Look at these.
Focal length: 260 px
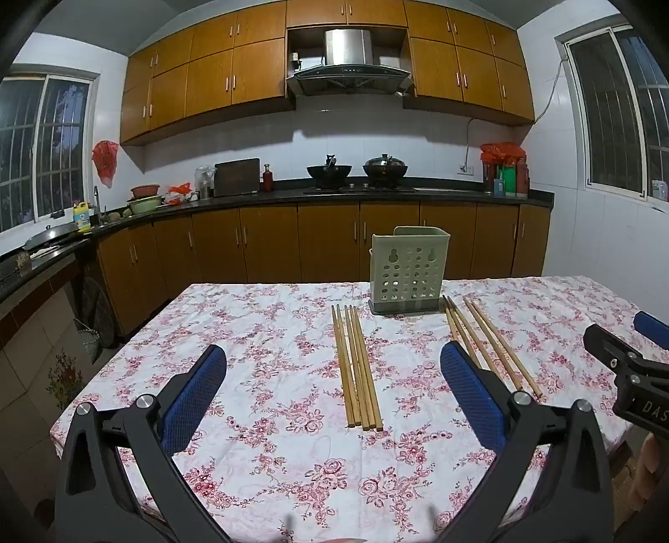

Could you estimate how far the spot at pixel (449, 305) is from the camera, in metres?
0.46 m.
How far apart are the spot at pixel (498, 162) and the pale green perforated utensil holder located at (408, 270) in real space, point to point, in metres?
2.07 m.
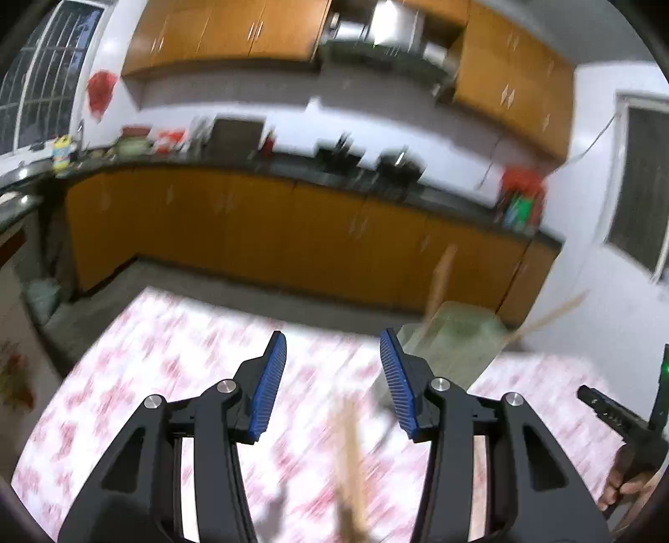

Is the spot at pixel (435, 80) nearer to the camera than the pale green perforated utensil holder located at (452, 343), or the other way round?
The pale green perforated utensil holder located at (452, 343).
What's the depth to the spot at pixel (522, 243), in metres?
1.42 m.
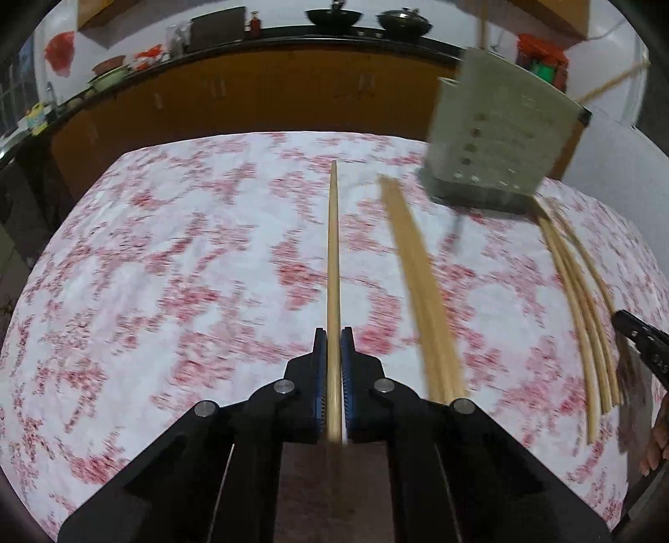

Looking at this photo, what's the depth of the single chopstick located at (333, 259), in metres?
0.16 m.
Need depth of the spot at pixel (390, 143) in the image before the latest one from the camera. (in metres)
1.72 m.
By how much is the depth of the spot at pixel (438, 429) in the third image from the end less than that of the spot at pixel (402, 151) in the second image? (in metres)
1.24 m.
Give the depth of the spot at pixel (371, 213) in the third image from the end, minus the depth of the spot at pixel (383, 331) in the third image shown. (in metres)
1.43 m.
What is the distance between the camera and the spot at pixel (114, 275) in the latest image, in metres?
0.15 m.
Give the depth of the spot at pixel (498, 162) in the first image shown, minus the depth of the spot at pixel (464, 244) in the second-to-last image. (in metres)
0.30 m.
